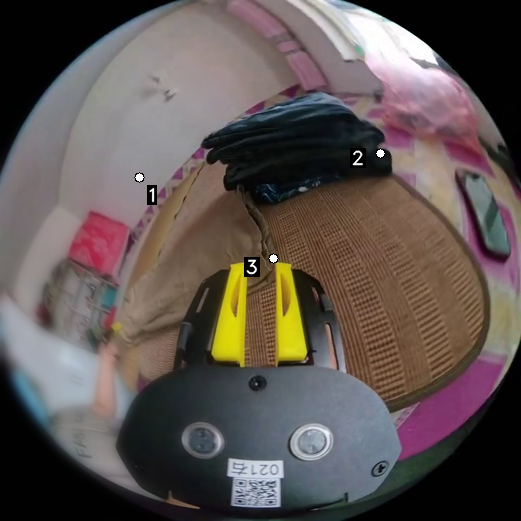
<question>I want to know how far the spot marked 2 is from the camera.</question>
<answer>9.8 in</answer>
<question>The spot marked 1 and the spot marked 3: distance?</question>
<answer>115.9 in</answer>
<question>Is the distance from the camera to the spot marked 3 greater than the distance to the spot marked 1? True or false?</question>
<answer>False</answer>
